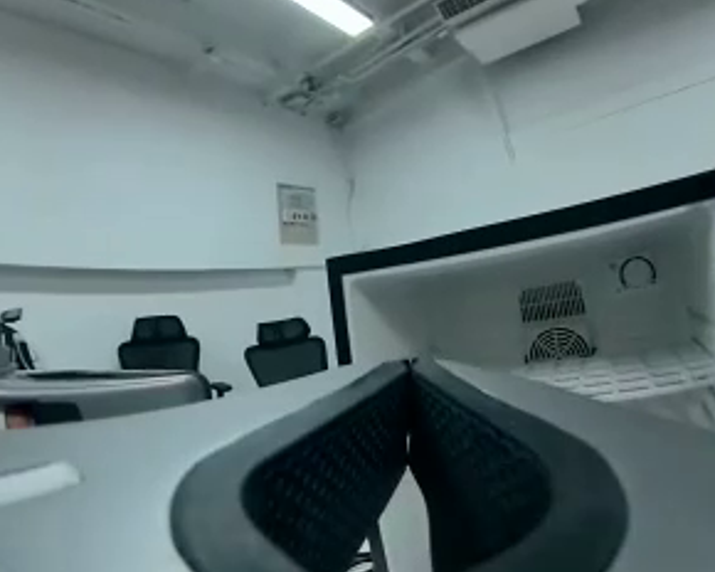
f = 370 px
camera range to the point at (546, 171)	2.53 meters
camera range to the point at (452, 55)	2.87 meters
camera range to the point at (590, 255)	0.45 meters
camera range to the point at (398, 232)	3.60 meters
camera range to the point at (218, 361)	2.98 meters
